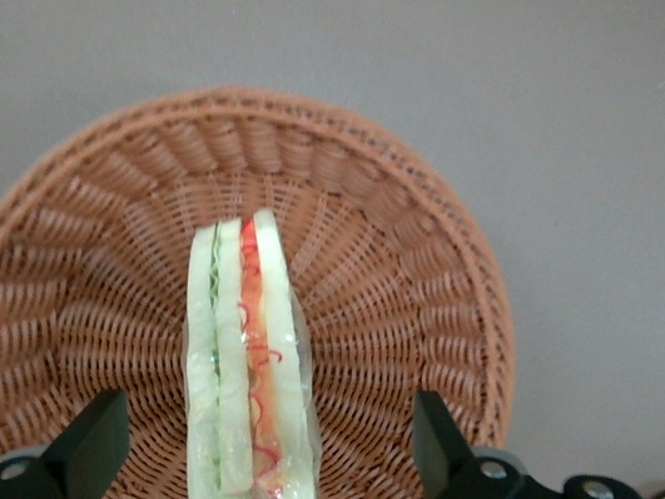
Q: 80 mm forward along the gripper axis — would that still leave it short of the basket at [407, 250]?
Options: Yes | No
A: Yes
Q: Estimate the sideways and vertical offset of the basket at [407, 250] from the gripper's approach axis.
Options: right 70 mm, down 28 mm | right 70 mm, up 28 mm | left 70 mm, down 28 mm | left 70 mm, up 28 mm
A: right 70 mm, up 28 mm
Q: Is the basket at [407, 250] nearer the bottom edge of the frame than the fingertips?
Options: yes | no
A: no
